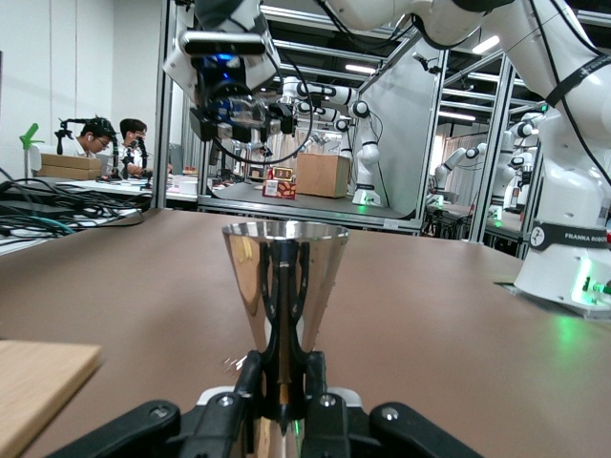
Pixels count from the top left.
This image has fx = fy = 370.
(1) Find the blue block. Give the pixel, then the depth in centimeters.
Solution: I'd need a view that shows the blue block, and this one doesn't.
